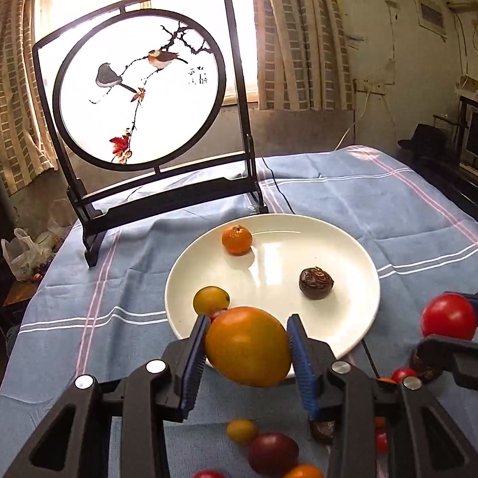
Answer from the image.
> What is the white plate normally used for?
Serving or holding food
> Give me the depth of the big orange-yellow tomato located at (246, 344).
Around 9.1 cm.
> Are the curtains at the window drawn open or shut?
The curtains are drawn open, with light coming in between them.
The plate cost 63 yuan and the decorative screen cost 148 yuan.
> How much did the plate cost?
63 yuan
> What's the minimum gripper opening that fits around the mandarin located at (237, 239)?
Around 4.4 cm.
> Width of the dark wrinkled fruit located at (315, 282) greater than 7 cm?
No.
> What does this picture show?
A black gripper holds a round orange-yellow fruit near a white plate on a blue cloth, with more small fruits around and a round bird-painted screen behind.
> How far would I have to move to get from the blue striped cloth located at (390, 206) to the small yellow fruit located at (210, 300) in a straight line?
Around 39.8 cm.
